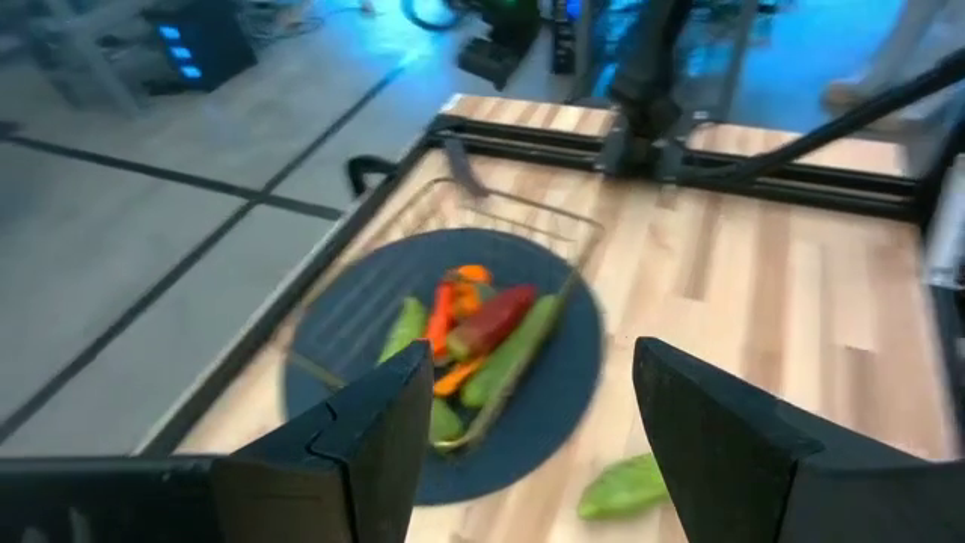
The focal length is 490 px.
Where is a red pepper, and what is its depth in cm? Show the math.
Position in the image: (487, 326)
Edges: (480, 307), (506, 335)
Size in the image = √((506 - 480)² + (335 - 307)²) = 38 px
True size ≈ 4.2 cm
Distance from the camera = focal length × true size / size in the image = 490 × 4.2 / 38 = 54.2 cm
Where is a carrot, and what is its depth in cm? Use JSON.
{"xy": [447, 385], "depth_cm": 51.6}
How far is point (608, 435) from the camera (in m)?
0.490
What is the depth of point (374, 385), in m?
0.081
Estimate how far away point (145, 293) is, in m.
1.929
